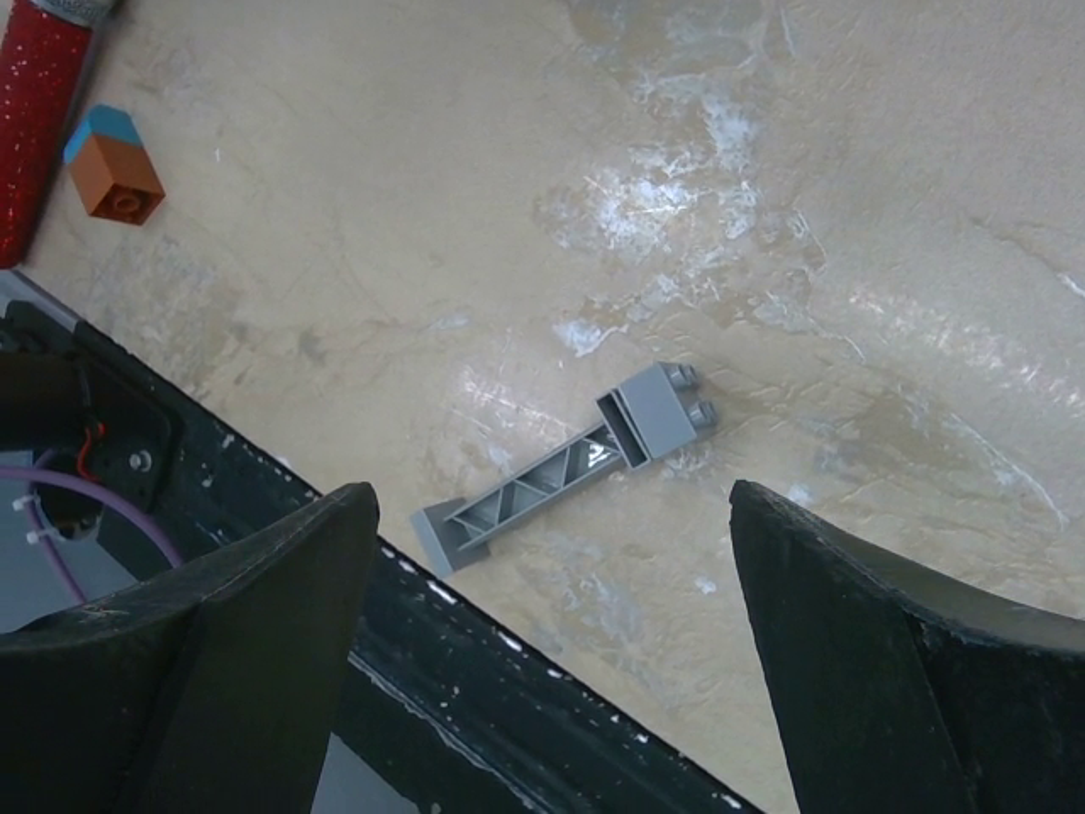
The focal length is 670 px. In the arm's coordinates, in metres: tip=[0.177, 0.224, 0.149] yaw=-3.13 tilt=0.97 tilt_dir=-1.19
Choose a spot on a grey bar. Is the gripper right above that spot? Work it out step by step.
Grey bar: pixel (568, 475)
Spot straight below the gripper: (707, 461)
Error right in the picture ≈ -0.052 m
Error up in the picture ≈ -0.006 m
Picture right, in the arm's axes = (cos(yaw), sin(yaw)) = (cos(-3.13), sin(-3.13)) = (-1.000, -0.012)
Picture up, in the arm's axes = (-sin(yaw), cos(yaw)) = (0.012, -1.000)
Move = error right · picture right + error up · picture up = -0.052 · (-1.000, -0.012) + (-0.006) · (0.012, -1.000) = (0.052, 0.007) m
Goal = tip + move = (0.177, 0.224) + (0.052, 0.007) = (0.229, 0.231) m
Distance to move = √(0.052² + 0.007²) = 0.052 m
Lined up (within 0.02 m)? 0.052 ≥ 0.02, so no
